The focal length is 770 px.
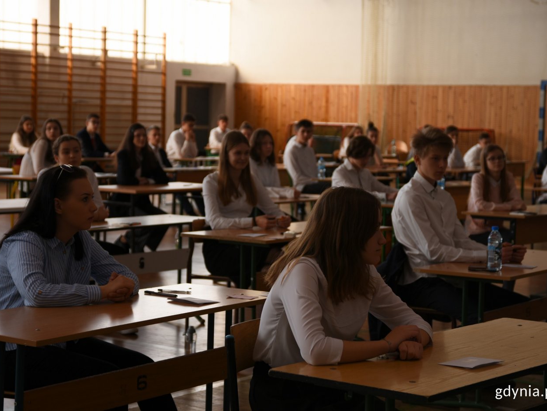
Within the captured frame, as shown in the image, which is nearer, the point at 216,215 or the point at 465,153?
the point at 216,215

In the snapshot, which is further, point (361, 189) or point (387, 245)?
point (387, 245)

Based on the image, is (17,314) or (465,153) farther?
(465,153)

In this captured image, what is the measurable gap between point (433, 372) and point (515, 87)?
1446cm

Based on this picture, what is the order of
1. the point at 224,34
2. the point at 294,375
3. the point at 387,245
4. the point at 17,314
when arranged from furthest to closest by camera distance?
the point at 224,34 → the point at 387,245 → the point at 17,314 → the point at 294,375

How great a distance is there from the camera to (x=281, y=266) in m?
2.30

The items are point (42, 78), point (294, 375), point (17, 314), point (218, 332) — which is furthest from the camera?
point (42, 78)

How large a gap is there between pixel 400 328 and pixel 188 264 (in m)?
2.77

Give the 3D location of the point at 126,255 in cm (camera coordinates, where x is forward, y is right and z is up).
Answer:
(476, -90, -31)

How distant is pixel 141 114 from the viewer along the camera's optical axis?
17227 millimetres

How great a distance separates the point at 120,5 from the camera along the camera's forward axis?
1658 centimetres

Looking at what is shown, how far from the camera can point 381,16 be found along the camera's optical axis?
17004 millimetres

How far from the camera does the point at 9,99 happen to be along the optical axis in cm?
1498

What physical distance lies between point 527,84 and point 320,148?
4703mm

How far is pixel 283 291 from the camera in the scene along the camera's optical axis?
2.21 metres

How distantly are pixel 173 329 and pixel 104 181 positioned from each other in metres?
5.70

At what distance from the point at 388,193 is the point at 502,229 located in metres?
1.38

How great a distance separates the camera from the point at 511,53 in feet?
50.5

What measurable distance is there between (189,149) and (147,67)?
458 cm

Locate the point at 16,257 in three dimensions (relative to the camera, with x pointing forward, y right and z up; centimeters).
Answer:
(261, -87, -17)

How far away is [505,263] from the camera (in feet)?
12.3

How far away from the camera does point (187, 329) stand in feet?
15.4

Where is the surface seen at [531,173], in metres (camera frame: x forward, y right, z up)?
(15.28, 5.07, 0.62)
